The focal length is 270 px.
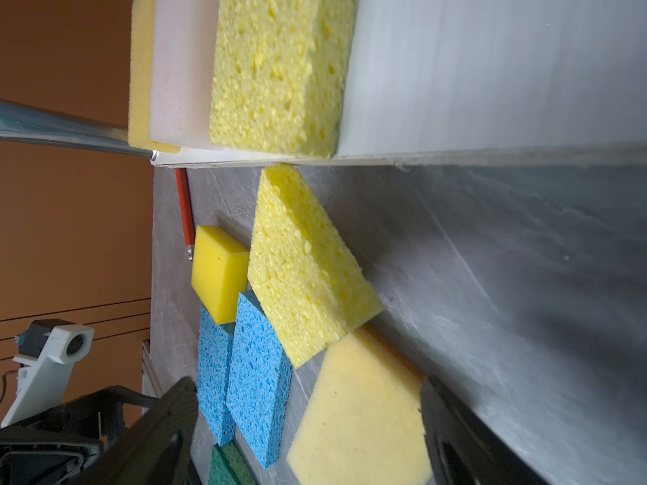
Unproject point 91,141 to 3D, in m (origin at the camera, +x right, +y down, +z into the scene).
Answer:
(-0.215, -0.088, 0.237)

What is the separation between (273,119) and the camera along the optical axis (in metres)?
0.096

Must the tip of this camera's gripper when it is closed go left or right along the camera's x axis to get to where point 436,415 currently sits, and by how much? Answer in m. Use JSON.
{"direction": "right", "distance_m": 0.041}

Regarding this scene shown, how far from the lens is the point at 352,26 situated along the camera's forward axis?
8.6 cm

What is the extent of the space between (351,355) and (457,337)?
5.4 cm

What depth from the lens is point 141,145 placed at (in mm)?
218

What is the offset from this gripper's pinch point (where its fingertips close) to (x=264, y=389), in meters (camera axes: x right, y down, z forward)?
(-0.043, 0.066, 0.131)

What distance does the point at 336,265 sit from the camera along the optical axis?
10.9 cm

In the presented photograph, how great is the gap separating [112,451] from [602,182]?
162 millimetres

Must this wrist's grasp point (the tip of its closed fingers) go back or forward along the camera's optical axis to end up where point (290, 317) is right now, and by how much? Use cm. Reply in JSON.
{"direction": "forward", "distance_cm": 6.2}

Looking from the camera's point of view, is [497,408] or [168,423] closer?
[168,423]

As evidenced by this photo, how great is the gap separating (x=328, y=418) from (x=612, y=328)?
13.6 centimetres

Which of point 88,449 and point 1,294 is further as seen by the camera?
point 1,294

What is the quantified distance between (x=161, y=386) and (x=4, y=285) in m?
0.331

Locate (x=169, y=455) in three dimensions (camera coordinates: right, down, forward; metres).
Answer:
(-0.046, 0.059, 0.079)

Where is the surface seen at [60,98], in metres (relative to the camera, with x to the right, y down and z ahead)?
(-0.475, -0.244, 0.456)

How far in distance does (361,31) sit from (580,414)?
0.145 metres

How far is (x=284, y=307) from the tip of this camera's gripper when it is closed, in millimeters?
70

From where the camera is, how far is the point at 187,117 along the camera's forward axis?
0.448ft

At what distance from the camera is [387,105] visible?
0.080m

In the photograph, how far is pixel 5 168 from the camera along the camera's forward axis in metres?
0.433

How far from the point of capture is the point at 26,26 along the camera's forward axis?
415mm

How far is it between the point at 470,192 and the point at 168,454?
0.475ft

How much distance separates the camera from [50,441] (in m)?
0.202

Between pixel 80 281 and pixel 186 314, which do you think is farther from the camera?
pixel 80 281

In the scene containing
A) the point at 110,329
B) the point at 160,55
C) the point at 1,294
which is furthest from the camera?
the point at 110,329

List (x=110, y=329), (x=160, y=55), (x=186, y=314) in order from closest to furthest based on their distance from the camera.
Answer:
(x=160, y=55) < (x=186, y=314) < (x=110, y=329)
